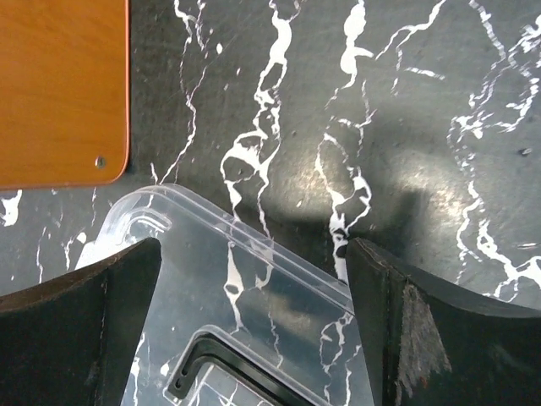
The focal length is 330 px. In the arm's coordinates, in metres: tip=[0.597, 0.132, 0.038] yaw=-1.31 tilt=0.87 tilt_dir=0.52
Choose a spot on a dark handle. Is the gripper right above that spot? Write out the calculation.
Dark handle: pixel (207, 348)
Going straight down, the gripper lands at: (263, 238)
Gap right in the picture ≈ -0.032 m
Gap up in the picture ≈ -0.063 m
Picture right, in the arm's axes = (cos(yaw), sin(yaw)) = (cos(-1.31), sin(-1.31)) = (0.258, -0.966)
Picture up, in the arm's axes = (-sin(yaw), cos(yaw)) = (0.966, 0.258)
Move = gap right × picture right + gap up × picture up = -0.032 × (0.258, -0.966) + (-0.063) × (0.966, 0.258) = (-0.069, 0.015) m
Goal = tip + move = (0.597, 0.132) + (-0.069, 0.015) = (0.528, 0.147) m
Length of the move = √((-0.069)² + 0.015²) = 0.071 m
Lined up (within 0.02 m)? 0.071 ≥ 0.02, so no
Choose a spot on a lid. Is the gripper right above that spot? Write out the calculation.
Lid: pixel (267, 323)
Going straight down, the gripper lands at: (263, 238)
Gap right in the picture ≈ 0.001 m
Gap up in the picture ≈ -0.045 m
Picture right, in the arm's axes = (cos(yaw), sin(yaw)) = (cos(-1.31), sin(-1.31)) = (0.258, -0.966)
Picture up, in the arm's axes = (-sin(yaw), cos(yaw)) = (0.966, 0.258)
Move = gap right × picture right + gap up × picture up = 0.001 × (0.258, -0.966) + (-0.045) × (0.966, 0.258) = (-0.043, -0.013) m
Goal = tip + move = (0.597, 0.132) + (-0.043, -0.013) = (0.554, 0.119) m
Length of the move = √((-0.043)² + (-0.013)²) = 0.045 m
Lined up (within 0.02 m)? 0.045 ≥ 0.02, so no
